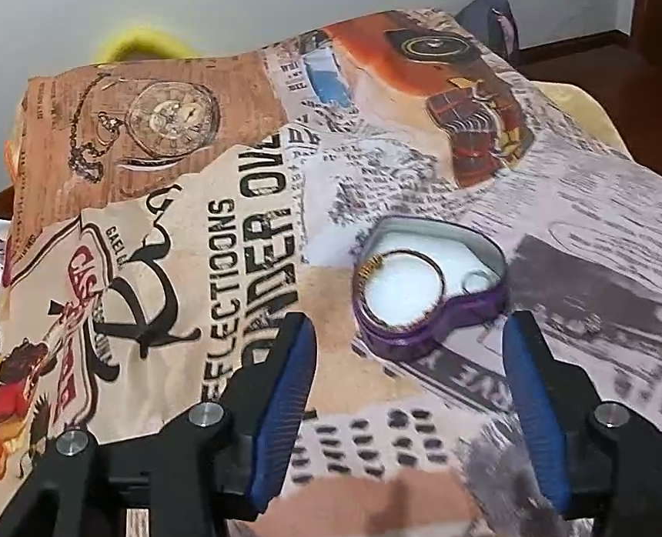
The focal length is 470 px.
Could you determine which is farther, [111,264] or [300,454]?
[111,264]

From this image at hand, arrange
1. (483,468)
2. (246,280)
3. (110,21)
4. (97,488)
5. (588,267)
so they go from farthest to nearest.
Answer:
(110,21) → (246,280) → (588,267) → (483,468) → (97,488)

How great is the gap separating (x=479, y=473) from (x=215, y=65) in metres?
0.799

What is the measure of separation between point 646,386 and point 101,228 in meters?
0.510

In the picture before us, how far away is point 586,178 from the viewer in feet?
1.168

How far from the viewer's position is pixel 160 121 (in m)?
0.569

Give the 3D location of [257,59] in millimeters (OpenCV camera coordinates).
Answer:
(-141, -365, 781)

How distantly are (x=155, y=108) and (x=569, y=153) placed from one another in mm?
506

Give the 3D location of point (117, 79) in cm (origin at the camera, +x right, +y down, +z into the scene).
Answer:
(-31.1, -24.9, 58.1)

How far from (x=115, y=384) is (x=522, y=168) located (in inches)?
14.81

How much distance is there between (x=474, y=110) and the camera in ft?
1.650

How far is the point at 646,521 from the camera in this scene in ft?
0.162

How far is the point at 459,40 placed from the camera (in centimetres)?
68.4

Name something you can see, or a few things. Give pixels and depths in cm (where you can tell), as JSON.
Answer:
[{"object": "small ring", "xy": [476, 283]}, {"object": "printed bedspread", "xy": [603, 187], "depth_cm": 34.5}, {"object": "purple heart-shaped box", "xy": [433, 283], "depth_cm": 29.6}]

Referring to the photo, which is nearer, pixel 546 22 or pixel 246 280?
pixel 246 280

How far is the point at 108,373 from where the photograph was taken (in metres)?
0.287

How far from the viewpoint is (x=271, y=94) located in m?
0.677

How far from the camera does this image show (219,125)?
0.579m
